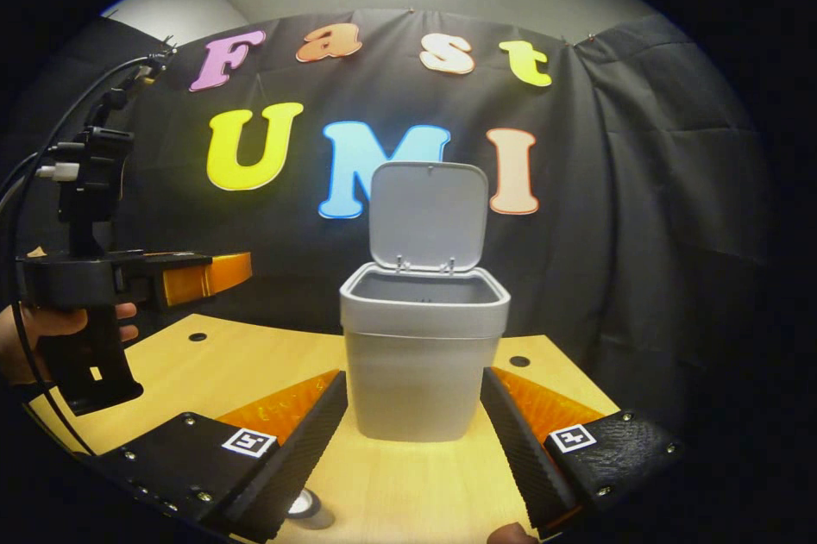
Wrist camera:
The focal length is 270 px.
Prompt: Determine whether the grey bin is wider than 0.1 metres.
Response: yes

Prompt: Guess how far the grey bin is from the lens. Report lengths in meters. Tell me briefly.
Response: Somewhere near 0.441 metres.

